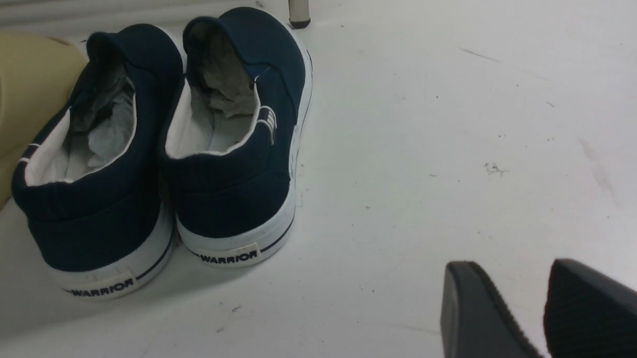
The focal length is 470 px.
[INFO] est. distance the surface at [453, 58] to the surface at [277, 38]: 176 mm
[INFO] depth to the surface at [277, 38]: 346 mm
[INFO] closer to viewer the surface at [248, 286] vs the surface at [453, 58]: The surface at [248, 286]
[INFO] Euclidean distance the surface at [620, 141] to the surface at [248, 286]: 274 mm
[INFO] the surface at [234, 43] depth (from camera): 301 mm
